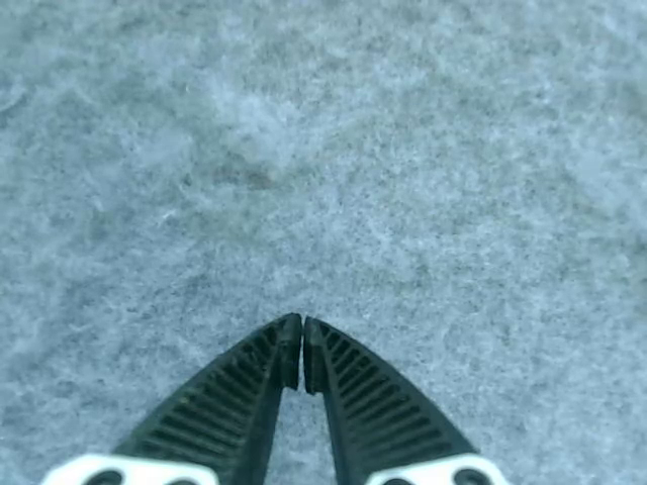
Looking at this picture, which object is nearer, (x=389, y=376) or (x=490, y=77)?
(x=389, y=376)

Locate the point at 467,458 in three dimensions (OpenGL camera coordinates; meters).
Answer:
(0.022, -0.036, -0.077)

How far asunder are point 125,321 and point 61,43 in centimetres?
9.5

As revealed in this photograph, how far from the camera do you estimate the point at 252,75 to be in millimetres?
148

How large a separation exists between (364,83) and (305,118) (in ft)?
0.073

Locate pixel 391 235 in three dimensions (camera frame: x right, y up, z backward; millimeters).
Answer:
(17, 2, -139)

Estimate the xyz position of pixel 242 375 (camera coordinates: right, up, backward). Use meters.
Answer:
(-0.020, -0.029, -0.099)

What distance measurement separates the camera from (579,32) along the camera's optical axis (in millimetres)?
148

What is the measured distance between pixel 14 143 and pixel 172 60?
0.057m

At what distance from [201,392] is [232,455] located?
18 millimetres

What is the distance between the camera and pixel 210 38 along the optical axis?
15.0cm

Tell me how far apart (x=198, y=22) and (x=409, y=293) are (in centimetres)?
11.2

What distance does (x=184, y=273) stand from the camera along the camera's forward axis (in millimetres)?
139

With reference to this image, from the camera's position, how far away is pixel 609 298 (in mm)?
135

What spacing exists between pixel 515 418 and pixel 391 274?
0.054m

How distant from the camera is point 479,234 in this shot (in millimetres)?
139

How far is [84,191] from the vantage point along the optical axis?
0.143 meters

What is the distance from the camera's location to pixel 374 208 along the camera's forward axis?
5.53 inches

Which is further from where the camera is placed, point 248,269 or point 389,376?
point 248,269

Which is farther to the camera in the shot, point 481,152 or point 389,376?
point 481,152

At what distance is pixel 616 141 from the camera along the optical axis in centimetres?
14.2
